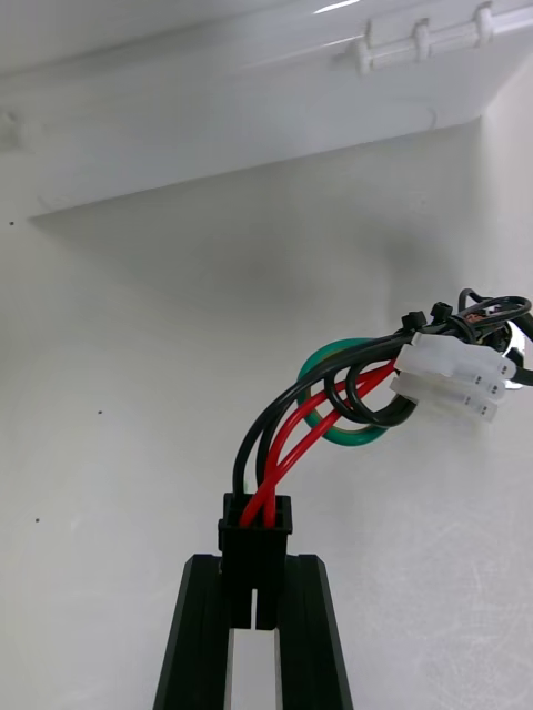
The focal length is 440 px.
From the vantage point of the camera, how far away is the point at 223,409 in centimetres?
21.9

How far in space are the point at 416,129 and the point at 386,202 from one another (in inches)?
1.33

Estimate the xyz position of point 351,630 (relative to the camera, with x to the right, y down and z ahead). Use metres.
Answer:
(0.045, 0.135, 0.212)

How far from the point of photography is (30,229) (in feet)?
0.752

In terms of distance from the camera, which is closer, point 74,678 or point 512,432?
point 512,432

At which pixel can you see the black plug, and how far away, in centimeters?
[255,544], 9.1 centimeters

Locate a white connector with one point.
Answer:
(450,373)

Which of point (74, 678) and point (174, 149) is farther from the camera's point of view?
point (74, 678)

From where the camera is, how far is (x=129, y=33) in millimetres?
108

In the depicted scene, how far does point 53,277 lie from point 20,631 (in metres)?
0.190

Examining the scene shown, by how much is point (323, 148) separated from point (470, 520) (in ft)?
0.620

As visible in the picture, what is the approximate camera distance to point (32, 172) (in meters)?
0.171

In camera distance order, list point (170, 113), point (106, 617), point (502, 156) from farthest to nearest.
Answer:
point (106, 617) > point (502, 156) > point (170, 113)

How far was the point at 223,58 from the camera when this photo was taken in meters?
0.119

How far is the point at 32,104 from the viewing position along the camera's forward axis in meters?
0.124

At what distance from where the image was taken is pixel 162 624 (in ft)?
0.730

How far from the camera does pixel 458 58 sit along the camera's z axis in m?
0.141

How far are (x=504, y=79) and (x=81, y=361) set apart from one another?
0.734ft

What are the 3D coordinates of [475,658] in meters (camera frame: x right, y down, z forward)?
(0.102, 0.144, 0.205)
